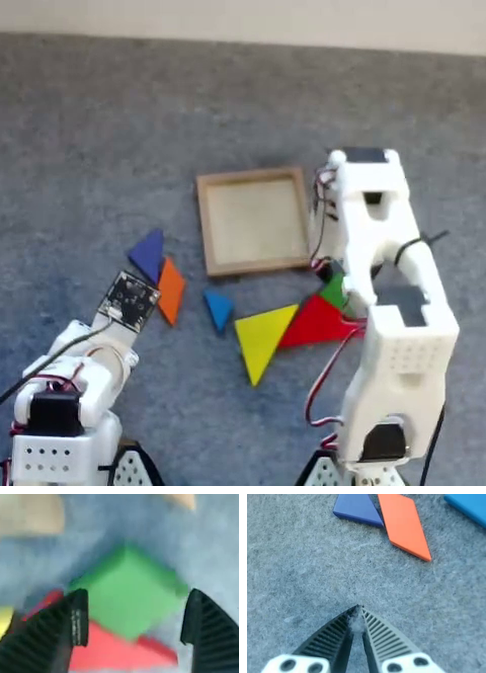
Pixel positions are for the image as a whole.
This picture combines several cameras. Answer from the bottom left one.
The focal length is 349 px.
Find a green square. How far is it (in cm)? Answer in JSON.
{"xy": [124, 585], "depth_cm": 12.6}
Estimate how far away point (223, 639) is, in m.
0.098
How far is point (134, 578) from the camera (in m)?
0.124
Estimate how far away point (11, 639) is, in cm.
9.5
